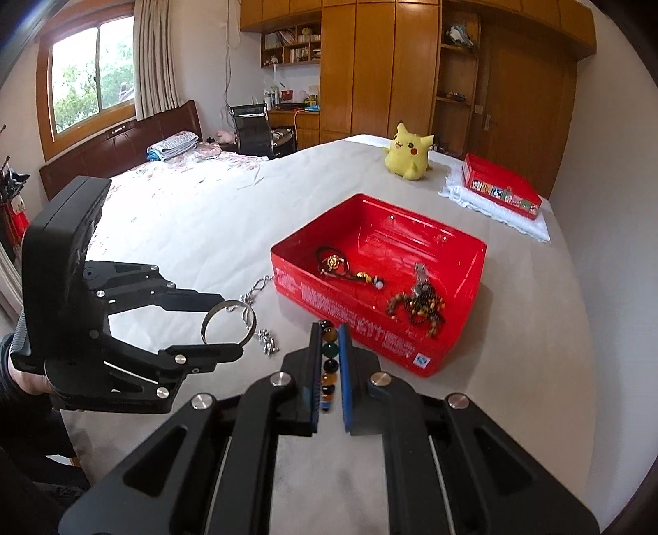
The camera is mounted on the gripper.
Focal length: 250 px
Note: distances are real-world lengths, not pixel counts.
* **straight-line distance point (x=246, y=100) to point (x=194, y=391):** 340.0 centimeters
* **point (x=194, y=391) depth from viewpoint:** 22.8 centimeters
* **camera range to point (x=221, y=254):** 40.7 centimeters
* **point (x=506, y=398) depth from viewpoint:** 22.0 centimeters
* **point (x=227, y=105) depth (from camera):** 237.8 centimeters
